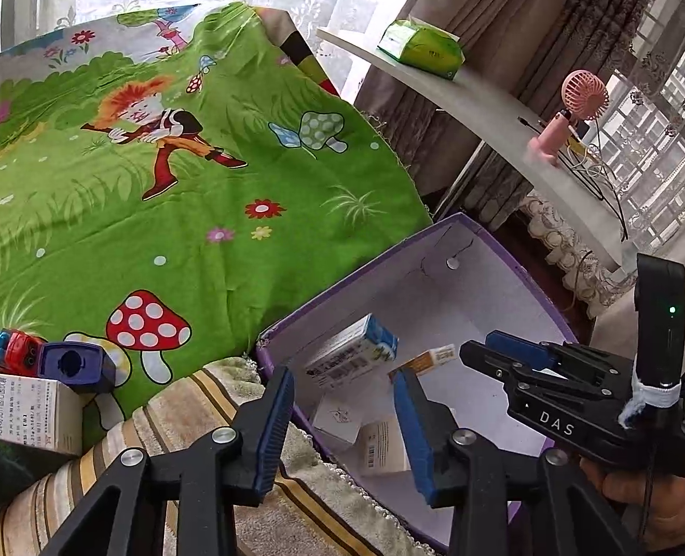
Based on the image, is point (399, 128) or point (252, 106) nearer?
point (252, 106)

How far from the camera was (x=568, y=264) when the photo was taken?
4.324ft

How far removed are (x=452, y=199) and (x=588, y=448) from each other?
0.801 metres

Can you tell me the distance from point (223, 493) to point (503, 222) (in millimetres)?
1600

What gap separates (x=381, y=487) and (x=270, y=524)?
20.7 cm

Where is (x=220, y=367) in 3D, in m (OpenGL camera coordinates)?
(-0.076, -0.056, -0.185)

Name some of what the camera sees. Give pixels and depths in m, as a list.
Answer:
- cloth-covered table [139, 222]: 0.236 m

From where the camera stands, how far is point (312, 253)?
271mm

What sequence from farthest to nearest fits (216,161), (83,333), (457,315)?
(457,315) > (216,161) > (83,333)

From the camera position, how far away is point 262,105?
0.349 meters

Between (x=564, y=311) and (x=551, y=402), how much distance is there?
1.592 m

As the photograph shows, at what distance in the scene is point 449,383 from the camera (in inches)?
14.29

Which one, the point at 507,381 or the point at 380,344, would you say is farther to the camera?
the point at 380,344

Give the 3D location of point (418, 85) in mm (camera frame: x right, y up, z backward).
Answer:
(117, 303, -426)

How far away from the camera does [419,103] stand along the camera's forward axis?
941 millimetres

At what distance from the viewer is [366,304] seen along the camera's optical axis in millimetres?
387

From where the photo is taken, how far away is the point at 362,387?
0.306m

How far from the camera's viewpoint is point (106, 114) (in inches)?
11.96
